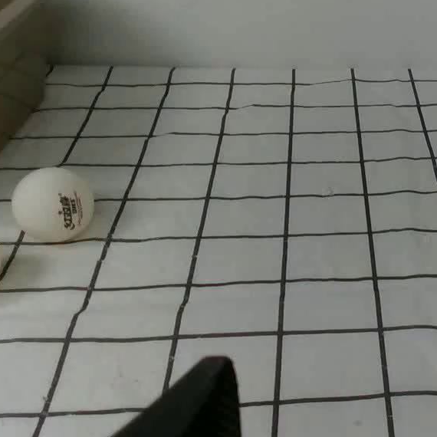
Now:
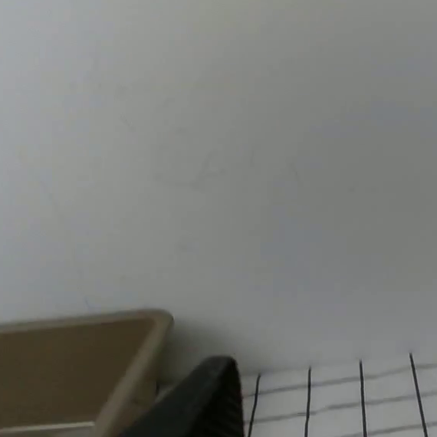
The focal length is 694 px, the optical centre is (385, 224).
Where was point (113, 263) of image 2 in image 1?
out of view
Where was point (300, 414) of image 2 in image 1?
[218, 108]
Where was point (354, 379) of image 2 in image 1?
[284, 83]
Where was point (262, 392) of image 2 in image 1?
[175, 83]
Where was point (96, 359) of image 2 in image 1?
out of view
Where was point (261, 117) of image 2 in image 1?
out of view
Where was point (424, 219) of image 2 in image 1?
out of view
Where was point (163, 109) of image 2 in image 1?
out of view
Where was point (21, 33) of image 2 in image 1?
out of view
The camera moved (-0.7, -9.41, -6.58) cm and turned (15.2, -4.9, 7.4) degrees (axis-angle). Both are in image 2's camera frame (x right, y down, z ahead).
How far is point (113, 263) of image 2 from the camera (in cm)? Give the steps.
In image 1: out of view, so can't triangulate
Depth by eye ≈ 61.8 cm
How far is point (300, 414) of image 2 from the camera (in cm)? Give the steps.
In image 1: (218, 108)
Lens distortion: small
With the camera's turn undone = (218, 108) rotated by (-15.2, 4.9, -7.4) degrees = (279, 312)
Shift in y = 312 - 414 = -102 px
Pixels from centre = 312 - 224 = 88 px
Depth = (focal length × move down - pixels from centre × move ahead) / shift = (694 × (-9.41) - 88 × (-6.58)) / (-102) = (-6530.54 - (-579.04)) / (-102) = -5951.5 / (-102) = 58.3 cm
